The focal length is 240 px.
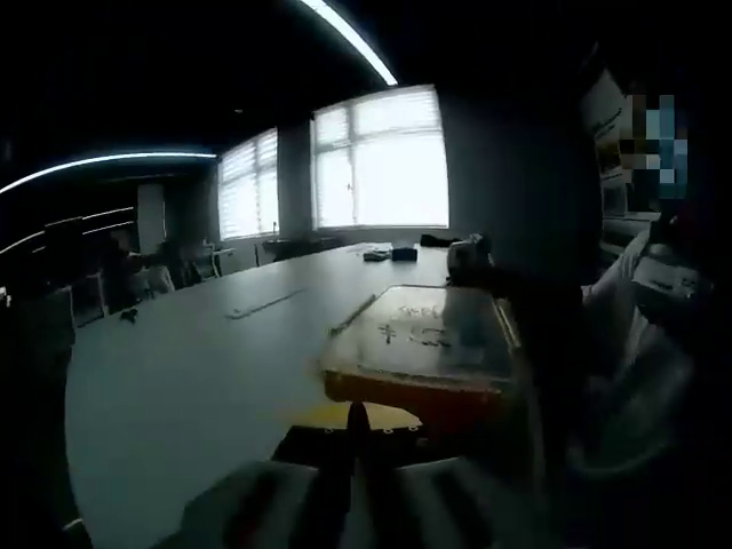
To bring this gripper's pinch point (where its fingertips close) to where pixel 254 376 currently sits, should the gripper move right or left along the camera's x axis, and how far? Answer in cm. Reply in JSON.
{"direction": "left", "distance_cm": 15.2}

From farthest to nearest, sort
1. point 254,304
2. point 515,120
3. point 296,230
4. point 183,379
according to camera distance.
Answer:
1. point 296,230
2. point 515,120
3. point 254,304
4. point 183,379

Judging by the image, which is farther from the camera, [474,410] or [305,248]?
[305,248]

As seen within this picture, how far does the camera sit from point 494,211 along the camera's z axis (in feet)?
7.44

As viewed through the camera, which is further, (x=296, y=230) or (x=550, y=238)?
(x=296, y=230)

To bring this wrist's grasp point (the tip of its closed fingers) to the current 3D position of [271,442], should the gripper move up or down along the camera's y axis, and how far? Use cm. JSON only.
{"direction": "down", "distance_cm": 9.8}

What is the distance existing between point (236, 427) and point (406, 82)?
3696 mm

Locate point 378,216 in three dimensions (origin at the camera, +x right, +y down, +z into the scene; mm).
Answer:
(174, -982, 3167)

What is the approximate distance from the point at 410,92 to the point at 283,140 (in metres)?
2.15

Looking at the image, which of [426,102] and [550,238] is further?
[426,102]

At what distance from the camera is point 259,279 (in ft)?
3.17

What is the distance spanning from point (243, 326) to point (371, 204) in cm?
296.8

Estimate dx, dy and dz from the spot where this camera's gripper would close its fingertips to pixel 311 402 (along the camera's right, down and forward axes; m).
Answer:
(-0.059, 0.079, 0.131)

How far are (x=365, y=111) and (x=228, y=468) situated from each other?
3.79m

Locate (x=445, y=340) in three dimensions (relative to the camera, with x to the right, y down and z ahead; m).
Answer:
(0.065, 0.041, 0.186)

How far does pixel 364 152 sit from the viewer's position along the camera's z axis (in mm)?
2986

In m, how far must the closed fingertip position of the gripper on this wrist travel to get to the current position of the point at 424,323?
0.12

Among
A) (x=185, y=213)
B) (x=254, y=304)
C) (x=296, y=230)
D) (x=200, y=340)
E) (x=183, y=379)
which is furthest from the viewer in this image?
(x=185, y=213)

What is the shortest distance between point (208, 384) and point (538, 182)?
2946 millimetres

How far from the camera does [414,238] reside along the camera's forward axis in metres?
2.88

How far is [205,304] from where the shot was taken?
0.64 m

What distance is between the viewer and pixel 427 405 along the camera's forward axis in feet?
0.43

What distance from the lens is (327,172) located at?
130.44 inches

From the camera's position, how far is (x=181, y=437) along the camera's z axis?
0.17 m

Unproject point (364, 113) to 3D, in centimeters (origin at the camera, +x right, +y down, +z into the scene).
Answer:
(-1.1, -251.8, 281.8)

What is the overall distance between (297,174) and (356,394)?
12.572 ft

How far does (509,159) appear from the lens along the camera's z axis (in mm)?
2016
